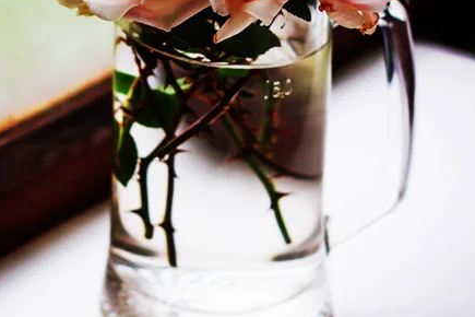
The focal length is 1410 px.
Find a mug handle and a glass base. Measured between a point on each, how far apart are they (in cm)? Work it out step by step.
Mug handle: at (395, 107), depth ≈ 62.5 cm
Glass base: at (215, 313), depth ≈ 58.0 cm
Gap in the image plane ≈ 11.6 cm
Depth gap = 62.5 − 58.0 = 4.5 cm
Distance = √(gap in the image plane² + depth gap²) = √(11.6² + 4.5²) = 12.4 cm
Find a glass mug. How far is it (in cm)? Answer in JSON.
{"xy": [233, 195], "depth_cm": 56.6}
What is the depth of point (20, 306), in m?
0.628
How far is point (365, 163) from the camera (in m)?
0.743
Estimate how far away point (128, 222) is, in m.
0.583
